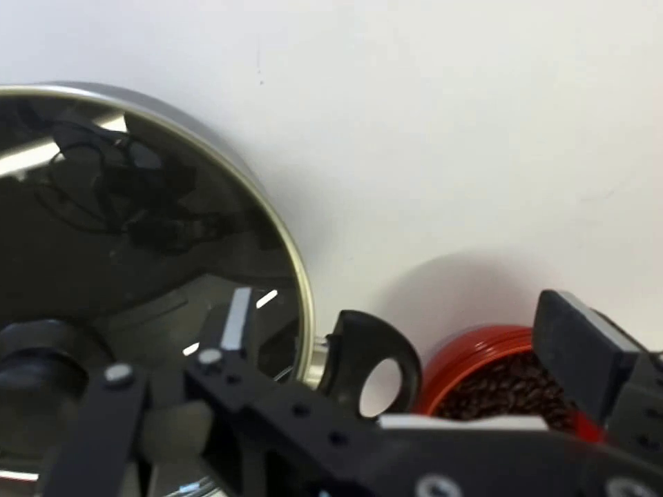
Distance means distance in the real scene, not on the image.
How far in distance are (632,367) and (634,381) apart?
0.016 meters

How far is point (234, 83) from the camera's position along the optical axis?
1.041 ft

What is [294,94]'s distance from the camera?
327 millimetres

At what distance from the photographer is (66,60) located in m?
0.292

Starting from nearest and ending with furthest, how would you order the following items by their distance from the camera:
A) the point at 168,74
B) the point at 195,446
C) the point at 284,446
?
1. the point at 284,446
2. the point at 195,446
3. the point at 168,74

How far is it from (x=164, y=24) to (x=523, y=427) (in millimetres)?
293

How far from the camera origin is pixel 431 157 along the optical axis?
0.363 m

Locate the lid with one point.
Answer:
[120, 235]

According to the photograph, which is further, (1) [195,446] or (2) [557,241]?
(2) [557,241]

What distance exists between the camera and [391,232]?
1.246 feet

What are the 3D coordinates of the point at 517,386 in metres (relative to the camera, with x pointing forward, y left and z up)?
(0.406, -0.145, -0.109)

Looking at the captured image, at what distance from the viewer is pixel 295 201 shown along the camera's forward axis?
0.354 m

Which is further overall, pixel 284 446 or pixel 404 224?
pixel 404 224

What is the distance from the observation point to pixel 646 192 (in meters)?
0.414

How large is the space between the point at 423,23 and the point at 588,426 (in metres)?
0.332

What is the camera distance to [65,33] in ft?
0.941

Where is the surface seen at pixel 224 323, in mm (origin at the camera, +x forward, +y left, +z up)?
(130, 28, -19)
